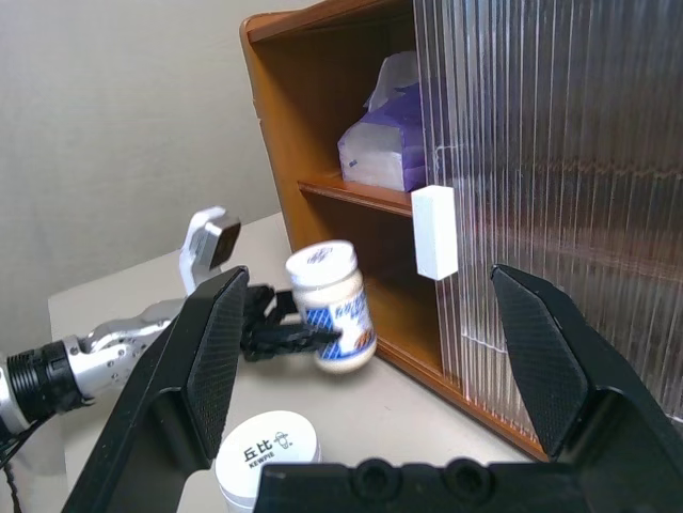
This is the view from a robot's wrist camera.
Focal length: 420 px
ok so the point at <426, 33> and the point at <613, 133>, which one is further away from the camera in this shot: point at <426, 33>
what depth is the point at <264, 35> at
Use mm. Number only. 345
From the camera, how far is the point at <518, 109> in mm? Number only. 197
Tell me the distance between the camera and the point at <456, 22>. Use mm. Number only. 205
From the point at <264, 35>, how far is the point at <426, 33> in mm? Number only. 176
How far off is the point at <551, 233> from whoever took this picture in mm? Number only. 208
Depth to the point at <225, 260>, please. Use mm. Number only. 360
